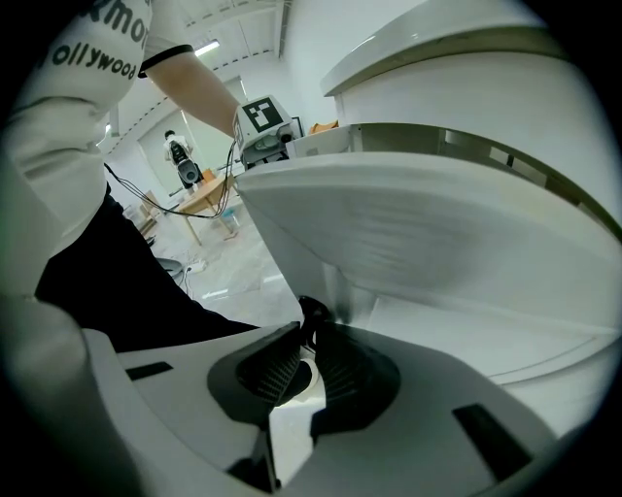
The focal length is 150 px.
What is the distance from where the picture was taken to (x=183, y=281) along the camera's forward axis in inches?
40.72

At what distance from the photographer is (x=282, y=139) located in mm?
207

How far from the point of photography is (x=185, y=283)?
39.75 inches

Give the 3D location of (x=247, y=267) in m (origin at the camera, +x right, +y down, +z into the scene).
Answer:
(-0.431, 0.107, 0.989)

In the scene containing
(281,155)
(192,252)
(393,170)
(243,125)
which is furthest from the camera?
(192,252)

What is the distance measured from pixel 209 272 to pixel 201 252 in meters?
0.377

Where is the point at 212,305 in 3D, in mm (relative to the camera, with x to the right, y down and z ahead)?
(-618, 342, 818)

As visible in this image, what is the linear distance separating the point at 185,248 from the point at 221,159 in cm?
299.1

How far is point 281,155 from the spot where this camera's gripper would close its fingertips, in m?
0.260

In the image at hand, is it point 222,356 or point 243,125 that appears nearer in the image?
point 222,356

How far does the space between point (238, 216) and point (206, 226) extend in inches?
20.05

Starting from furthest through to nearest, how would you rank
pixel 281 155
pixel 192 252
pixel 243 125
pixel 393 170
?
pixel 192 252 > pixel 281 155 > pixel 243 125 > pixel 393 170

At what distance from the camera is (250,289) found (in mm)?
850

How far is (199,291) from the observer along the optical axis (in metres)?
0.918

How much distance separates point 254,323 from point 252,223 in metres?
1.021

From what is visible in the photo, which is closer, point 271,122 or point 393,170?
point 393,170

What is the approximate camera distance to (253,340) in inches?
3.09

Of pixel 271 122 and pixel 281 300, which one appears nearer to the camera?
pixel 271 122

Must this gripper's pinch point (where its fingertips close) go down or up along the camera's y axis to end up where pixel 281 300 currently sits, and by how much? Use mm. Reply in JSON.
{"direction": "down", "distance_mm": 206}

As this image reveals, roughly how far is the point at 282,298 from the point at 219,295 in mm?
460

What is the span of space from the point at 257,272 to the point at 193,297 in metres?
0.539

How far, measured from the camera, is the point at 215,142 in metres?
2.747

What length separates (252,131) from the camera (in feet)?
0.589

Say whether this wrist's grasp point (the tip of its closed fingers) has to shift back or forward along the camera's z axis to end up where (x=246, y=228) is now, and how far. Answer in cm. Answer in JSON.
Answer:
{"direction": "forward", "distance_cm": 126.7}

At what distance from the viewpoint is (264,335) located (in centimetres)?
8.8

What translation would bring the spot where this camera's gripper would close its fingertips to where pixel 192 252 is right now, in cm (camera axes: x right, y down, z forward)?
(-120.4, -4.7, 120.3)

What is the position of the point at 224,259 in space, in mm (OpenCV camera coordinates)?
(-682, 60, 1107)
